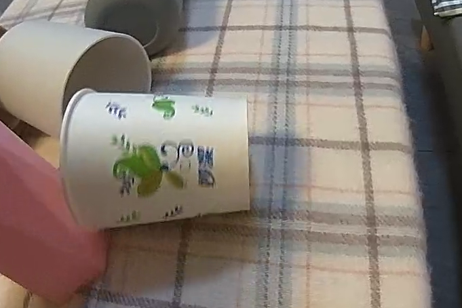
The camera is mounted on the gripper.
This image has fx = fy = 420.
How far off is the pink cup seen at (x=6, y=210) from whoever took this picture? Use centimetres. 13.9 centimetres.
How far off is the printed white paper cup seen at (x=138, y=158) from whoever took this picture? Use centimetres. 16.3 centimetres.
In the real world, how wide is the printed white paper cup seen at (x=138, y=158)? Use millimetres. 55 millimetres.
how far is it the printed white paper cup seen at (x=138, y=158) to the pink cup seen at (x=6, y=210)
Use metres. 0.060 metres.
